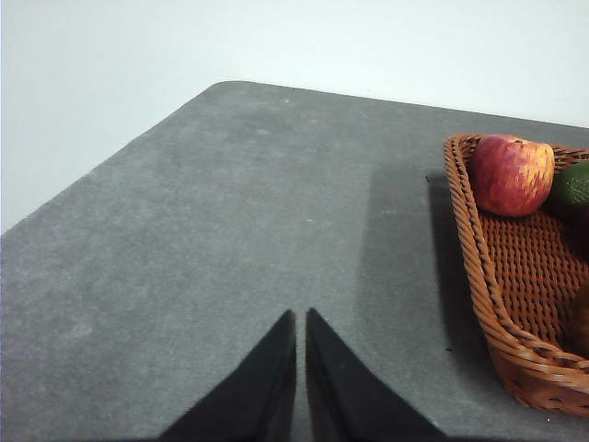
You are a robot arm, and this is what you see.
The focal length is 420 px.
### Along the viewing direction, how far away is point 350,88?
69.1 cm.

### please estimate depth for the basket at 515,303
29.2 cm.

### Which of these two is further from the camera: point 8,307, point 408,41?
Point 408,41.

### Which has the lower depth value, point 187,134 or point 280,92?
Point 187,134.

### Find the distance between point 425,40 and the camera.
64.1 cm.

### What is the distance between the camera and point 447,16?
62.0 cm.

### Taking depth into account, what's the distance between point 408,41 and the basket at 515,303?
48.5 cm.

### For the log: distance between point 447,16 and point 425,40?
4.4 cm.

